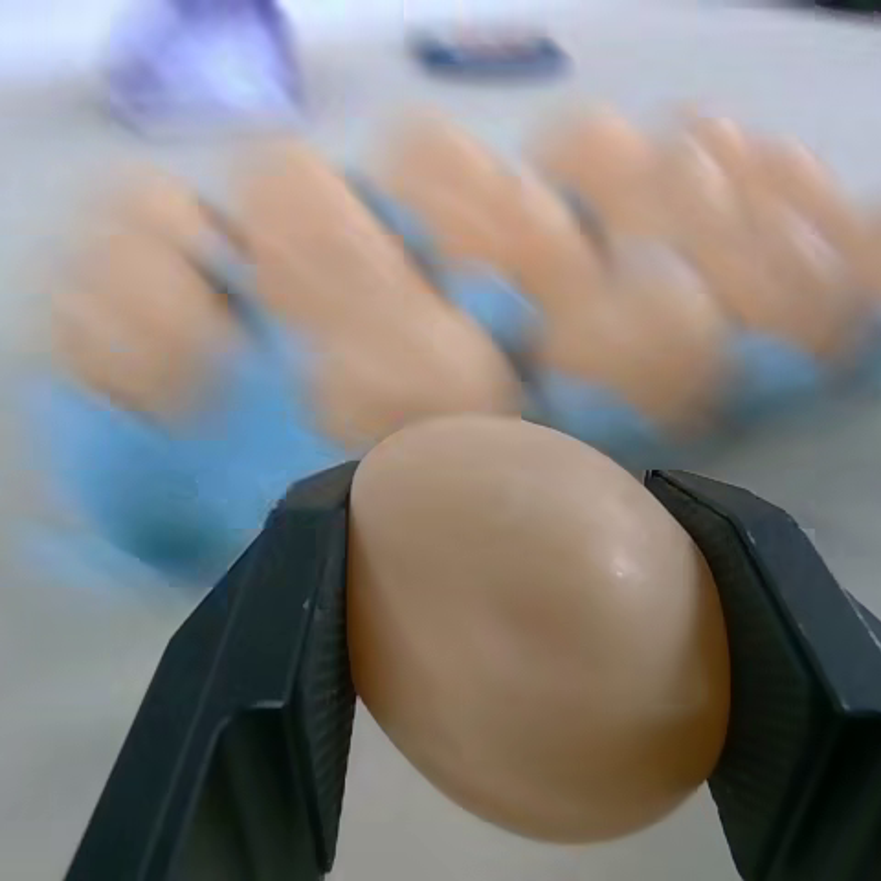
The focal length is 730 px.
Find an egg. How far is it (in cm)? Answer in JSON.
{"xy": [535, 624], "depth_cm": 6.9}
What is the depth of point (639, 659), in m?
0.067
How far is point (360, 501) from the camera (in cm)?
8.0
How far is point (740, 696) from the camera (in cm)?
6.8
